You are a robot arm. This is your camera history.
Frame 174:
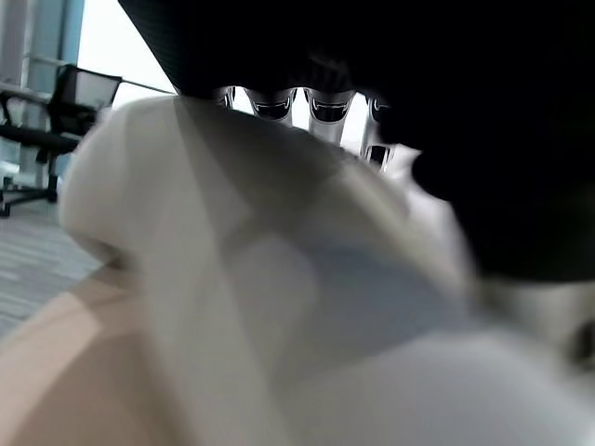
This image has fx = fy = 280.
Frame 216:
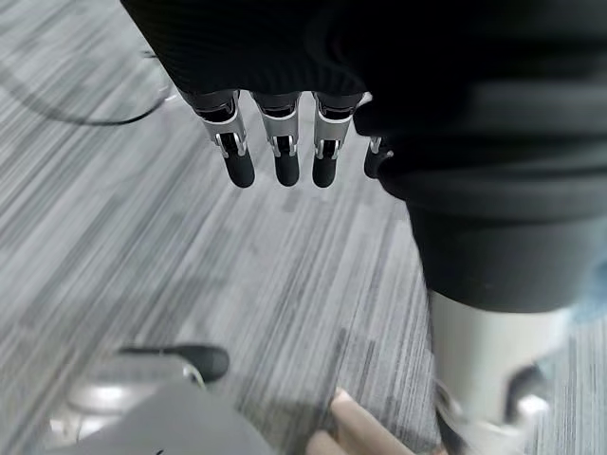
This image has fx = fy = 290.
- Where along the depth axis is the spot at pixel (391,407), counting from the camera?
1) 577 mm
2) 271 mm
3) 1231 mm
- 1
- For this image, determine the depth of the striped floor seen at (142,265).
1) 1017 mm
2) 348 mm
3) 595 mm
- 3
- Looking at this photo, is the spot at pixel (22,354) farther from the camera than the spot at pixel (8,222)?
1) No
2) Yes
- 1
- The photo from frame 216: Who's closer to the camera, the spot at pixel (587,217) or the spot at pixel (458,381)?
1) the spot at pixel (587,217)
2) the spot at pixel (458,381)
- 1
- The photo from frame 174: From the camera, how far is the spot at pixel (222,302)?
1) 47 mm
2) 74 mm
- 2
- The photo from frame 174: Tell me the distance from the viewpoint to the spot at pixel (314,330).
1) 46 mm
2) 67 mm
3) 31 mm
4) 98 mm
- 2
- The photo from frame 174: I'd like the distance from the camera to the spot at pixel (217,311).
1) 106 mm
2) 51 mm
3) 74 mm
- 3
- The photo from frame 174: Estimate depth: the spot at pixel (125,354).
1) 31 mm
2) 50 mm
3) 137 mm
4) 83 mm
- 4
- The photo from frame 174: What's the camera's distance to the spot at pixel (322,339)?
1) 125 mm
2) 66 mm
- 2
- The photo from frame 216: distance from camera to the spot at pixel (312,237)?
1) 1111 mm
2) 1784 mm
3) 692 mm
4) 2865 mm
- 3
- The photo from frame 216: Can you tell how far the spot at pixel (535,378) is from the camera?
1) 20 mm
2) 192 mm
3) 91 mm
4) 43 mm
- 3
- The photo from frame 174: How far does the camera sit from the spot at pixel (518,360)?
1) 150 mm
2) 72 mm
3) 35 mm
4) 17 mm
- 2
